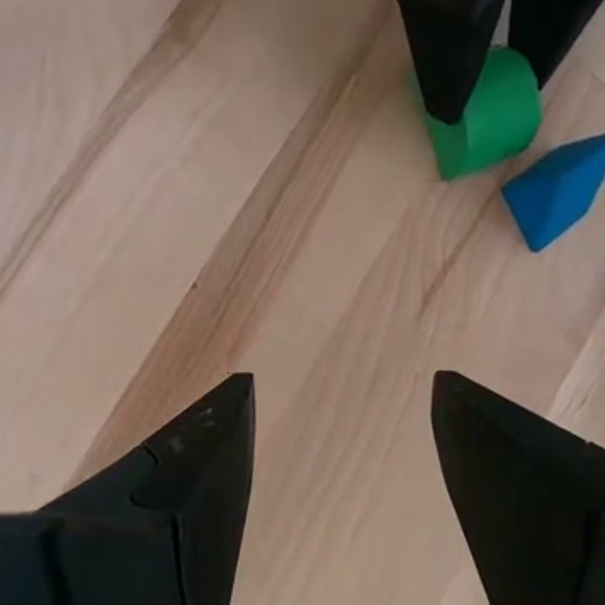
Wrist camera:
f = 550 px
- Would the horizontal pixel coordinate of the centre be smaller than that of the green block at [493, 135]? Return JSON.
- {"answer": "yes"}
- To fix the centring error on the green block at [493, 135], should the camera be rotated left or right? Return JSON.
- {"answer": "right"}
